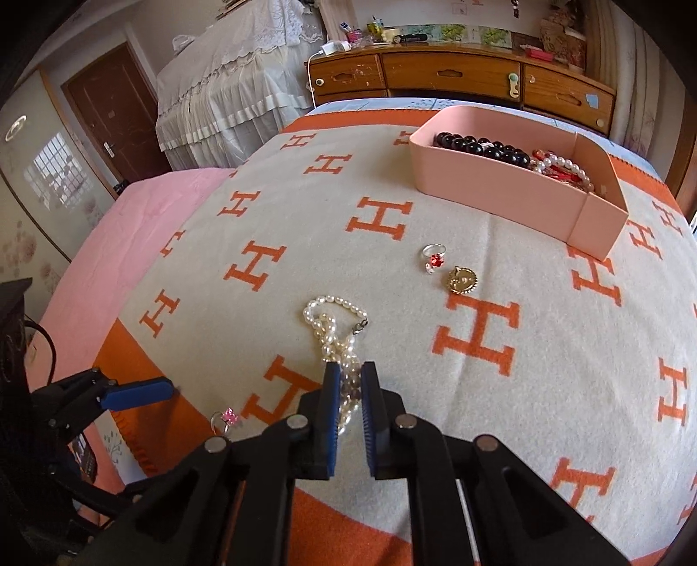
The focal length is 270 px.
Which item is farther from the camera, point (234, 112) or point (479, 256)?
point (234, 112)

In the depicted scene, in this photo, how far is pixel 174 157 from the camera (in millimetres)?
1570

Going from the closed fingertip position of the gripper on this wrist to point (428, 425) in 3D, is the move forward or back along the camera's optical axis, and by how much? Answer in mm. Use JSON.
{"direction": "back", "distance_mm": 52}

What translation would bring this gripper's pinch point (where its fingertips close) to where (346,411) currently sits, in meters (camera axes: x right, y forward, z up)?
(-0.003, -0.003, -0.020)

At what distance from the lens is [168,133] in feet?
4.46

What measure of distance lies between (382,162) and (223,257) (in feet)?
0.60

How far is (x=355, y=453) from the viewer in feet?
0.38

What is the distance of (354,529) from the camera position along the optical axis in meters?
0.09

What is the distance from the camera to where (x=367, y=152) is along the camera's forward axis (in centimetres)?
26.7

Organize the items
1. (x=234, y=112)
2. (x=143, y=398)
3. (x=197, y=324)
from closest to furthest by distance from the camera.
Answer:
1. (x=143, y=398)
2. (x=197, y=324)
3. (x=234, y=112)

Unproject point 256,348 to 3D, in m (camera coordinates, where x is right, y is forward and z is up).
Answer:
(-0.060, 0.163, -0.031)

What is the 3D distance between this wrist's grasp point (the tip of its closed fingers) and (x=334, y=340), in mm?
28

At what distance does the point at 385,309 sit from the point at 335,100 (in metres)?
1.13

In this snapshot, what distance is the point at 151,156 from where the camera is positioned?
2.07 meters

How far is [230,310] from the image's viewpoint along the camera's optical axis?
18.7 centimetres

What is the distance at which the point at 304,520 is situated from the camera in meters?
0.10

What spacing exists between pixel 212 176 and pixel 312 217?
68.1 cm

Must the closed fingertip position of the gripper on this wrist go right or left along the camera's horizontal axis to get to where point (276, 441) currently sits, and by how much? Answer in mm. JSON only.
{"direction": "left", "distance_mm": 23}

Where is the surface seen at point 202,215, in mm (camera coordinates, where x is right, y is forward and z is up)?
(-186, 288, 107)

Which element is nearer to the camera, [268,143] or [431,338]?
[431,338]

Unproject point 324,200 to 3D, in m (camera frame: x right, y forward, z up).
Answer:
(-0.023, 0.232, 0.092)

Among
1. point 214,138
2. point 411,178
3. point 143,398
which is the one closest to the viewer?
point 143,398

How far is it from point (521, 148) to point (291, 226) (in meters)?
0.26

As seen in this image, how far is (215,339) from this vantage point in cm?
17.6

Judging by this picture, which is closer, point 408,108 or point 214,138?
point 408,108

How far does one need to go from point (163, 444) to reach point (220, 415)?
63 mm

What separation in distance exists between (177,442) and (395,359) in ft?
0.52
